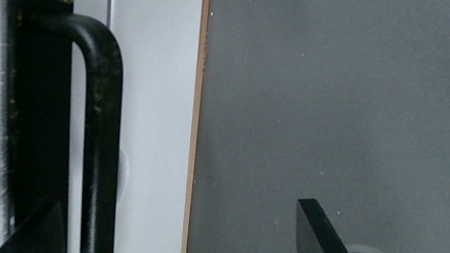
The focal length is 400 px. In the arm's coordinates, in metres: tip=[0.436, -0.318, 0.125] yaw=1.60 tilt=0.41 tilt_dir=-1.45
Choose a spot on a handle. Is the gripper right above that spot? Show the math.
Handle: pixel (94, 163)
Spot straight below the gripper: (266, 139)
Error right in the image: about -0.014 m
Error up in the image: about 0.036 m (measured in the arm's xy plane; from this camera angle, the point appears below the landing spot)
Image right, in the arm's axes = (cos(yaw), sin(yaw)) = (cos(1.60), sin(1.60)) = (-0.029, 1.000)
Image up, in the arm's axes = (-sin(yaw), cos(yaw)) = (-1.000, -0.029)
Move = error right * image right + error up * image up = -0.014 * (-0.029, 1.000) + 0.036 * (-1.000, -0.029) = (-0.036, -0.015) m
New position = tip + move = (0.436, -0.318) + (-0.036, -0.015) = (0.400, -0.333) m
Distance to move = sqrt((-0.036)^2 + (-0.015)^2) = 0.039 m
Lined up (within 0.02 m)? 0.039 >= 0.02, so no
